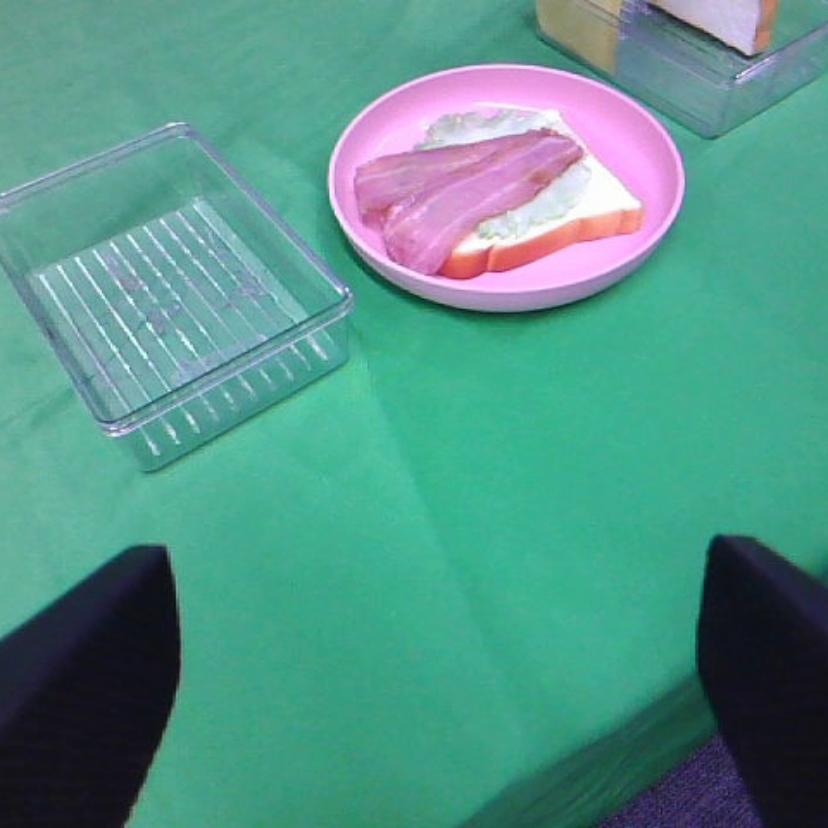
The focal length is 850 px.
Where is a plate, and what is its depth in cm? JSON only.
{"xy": [623, 137], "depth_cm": 54.4}
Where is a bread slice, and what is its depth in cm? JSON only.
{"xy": [604, 211], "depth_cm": 49.6}
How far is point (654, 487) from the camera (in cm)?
40.9
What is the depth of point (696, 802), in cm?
93.1
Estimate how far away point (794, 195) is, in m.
0.534
